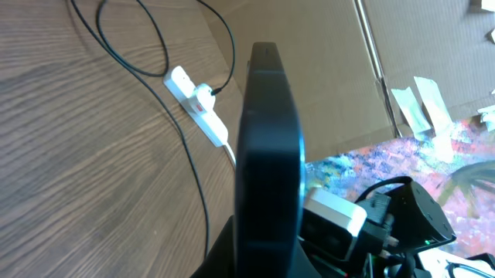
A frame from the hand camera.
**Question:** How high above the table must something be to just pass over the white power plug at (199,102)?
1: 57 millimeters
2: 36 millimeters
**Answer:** 1

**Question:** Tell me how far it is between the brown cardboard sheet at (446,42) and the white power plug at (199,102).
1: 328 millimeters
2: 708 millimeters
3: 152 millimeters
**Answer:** 2

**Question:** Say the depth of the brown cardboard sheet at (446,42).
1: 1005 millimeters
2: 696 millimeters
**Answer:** 2

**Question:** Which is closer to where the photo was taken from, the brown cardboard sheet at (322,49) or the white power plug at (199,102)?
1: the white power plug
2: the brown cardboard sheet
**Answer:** 1

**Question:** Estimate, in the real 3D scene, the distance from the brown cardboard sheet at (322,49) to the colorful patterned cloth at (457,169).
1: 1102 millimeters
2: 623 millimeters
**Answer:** 2

